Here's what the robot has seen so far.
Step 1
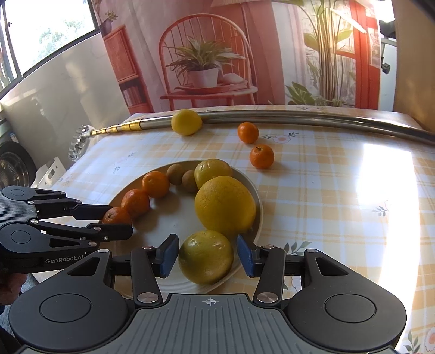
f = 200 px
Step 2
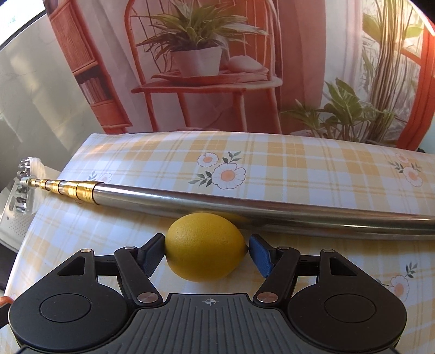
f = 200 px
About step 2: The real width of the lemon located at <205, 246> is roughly 5 centimetres.
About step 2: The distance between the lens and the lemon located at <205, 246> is 12 centimetres.
